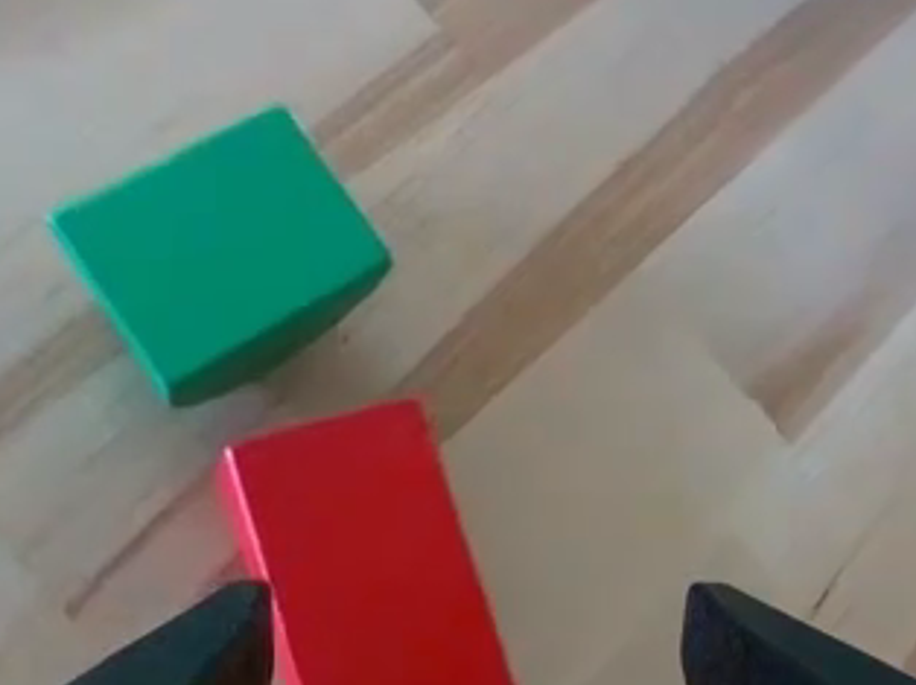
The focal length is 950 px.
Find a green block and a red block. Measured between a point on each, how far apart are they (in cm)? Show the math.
Green block: at (223, 249), depth ≈ 13.3 cm
Red block: at (334, 485), depth ≈ 13.5 cm
Difference in the image plane ≈ 3.7 cm
Depth difference = 13.5 − 13.3 = 0.2 cm
Total distance = √(difference in the image plane² + depth difference²) = √(3.7² + 0.2²) = 3.7 cm
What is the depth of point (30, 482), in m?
0.14
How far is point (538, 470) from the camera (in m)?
0.16
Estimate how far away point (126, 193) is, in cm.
13.1
